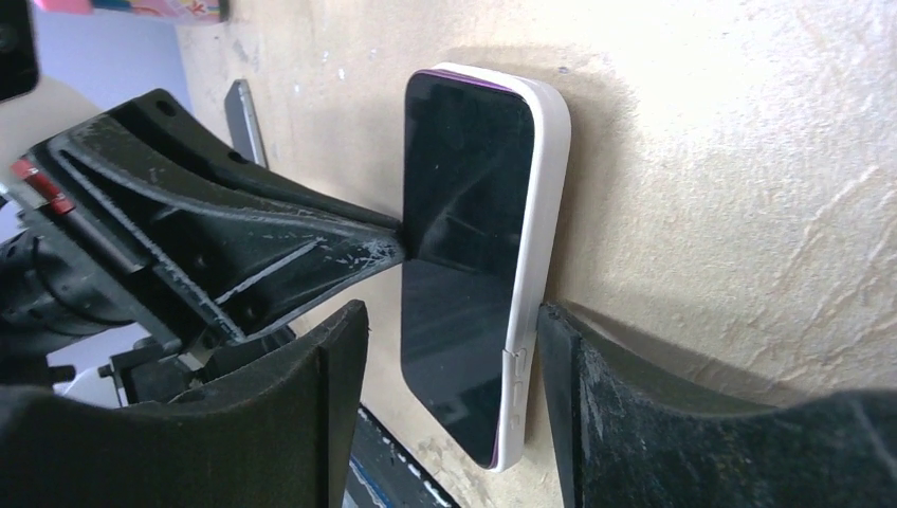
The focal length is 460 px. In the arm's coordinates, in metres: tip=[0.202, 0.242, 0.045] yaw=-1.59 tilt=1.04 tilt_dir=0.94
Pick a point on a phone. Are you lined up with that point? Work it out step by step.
Phone: at (487, 116)
Where the gripper would land if it went straight down: (485, 297)
Error right in the image ≈ -0.001 m
Error up in the image ≈ 0.059 m
Image right, in the arm's axes = (cos(yaw), sin(yaw)) = (cos(-1.59), sin(-1.59)) = (-0.019, -1.000)
Image up, in the arm's axes = (-sin(yaw), cos(yaw)) = (1.000, -0.019)
Move = error right × image right + error up × image up = -0.001 × (-0.019, -1.000) + 0.059 × (1.000, -0.019) = (0.059, 0.000) m
Goal = tip + move = (0.202, 0.242) + (0.059, 0.000) = (0.261, 0.242) m
Length of the move = √(0.059² + 0.000²) = 0.059 m
Lined up (within 0.02 m)? 0.059 ≥ 0.02, so no
